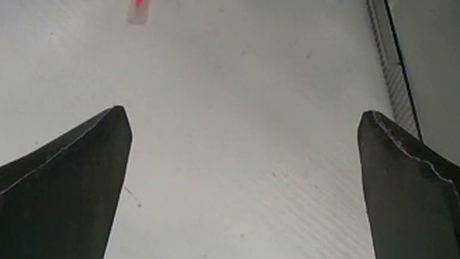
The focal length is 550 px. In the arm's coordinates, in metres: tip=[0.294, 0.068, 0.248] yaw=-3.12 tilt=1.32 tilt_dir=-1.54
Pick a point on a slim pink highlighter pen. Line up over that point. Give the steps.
Slim pink highlighter pen: pixel (139, 6)
Where the gripper would land: (268, 239)
Gap right in the picture: about -0.101 m
Gap up in the picture: about 0.174 m
Picture right, in the arm's axes = (cos(yaw), sin(yaw)) = (cos(-3.12), sin(-3.12)) = (-1.000, -0.022)
Picture up, in the arm's axes = (-sin(yaw), cos(yaw)) = (0.022, -1.000)
Move = gap right * picture right + gap up * picture up = -0.101 * (-1.000, -0.022) + 0.174 * (0.022, -1.000) = (0.105, -0.172) m
Target = tip + move = (0.294, 0.068) + (0.105, -0.172) = (0.399, -0.104) m
Distance to move = sqrt(0.105^2 + (-0.172)^2) = 0.202 m
Lined up before moving (within 0.02 m)? 0.202 >= 0.02, so no
